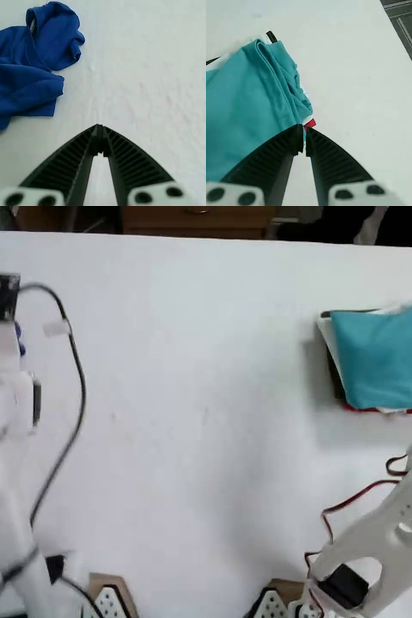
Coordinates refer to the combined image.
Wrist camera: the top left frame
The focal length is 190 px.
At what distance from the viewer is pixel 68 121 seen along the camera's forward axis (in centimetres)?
29.7

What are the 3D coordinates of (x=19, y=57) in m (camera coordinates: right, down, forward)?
(-0.125, -0.068, 0.298)

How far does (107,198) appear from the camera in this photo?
10.60 inches

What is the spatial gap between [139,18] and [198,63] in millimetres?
114

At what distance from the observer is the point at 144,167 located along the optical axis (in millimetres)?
92

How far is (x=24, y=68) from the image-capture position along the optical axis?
0.281 m

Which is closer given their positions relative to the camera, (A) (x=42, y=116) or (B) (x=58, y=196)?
(B) (x=58, y=196)

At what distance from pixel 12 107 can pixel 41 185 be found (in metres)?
0.227

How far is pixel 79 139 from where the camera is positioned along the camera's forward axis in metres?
0.116

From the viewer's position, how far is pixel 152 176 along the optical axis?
85 millimetres

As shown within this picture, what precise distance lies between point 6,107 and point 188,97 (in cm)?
25.8

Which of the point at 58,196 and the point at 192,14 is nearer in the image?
the point at 58,196

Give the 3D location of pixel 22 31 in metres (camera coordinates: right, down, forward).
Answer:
(-0.125, -0.111, 0.309)

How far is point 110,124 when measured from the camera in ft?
0.935

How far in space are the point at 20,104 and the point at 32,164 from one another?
0.303 feet

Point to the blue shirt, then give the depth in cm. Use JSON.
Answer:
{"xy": [18, 77], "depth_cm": 28.3}

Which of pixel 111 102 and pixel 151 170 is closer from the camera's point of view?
pixel 151 170

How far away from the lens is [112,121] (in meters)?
0.285
